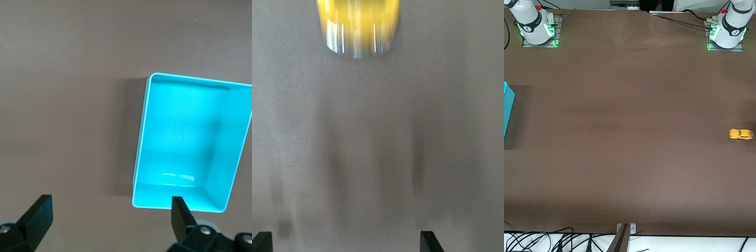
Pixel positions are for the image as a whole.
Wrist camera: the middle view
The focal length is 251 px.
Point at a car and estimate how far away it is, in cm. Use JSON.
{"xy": [357, 18], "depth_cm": 14.5}
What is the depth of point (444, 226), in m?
0.17
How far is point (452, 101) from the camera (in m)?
0.16
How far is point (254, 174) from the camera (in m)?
0.15
